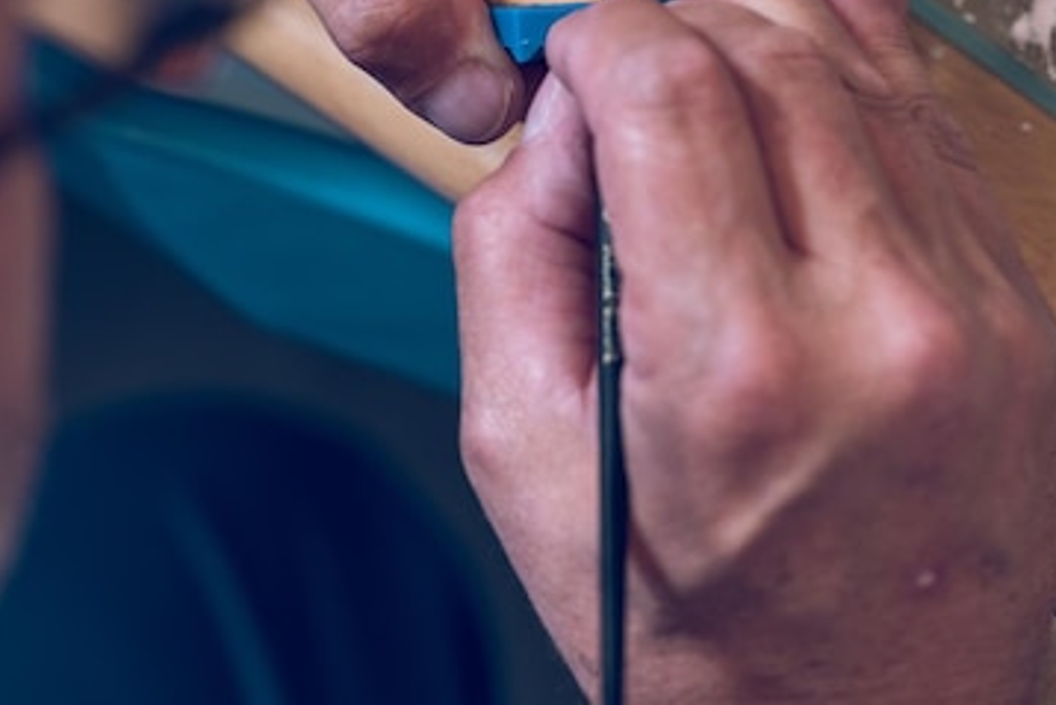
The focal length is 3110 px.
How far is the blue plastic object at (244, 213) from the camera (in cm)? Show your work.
Opposite edges: (30, 39), (455, 389)
True size ≈ 9.8 cm
Size in the image = √((455 − 30)² + (389 − 39)²) = 551 px
Depth = focal length × true size / size in the image = 3110 × 9.8 / 551 = 55.3 cm
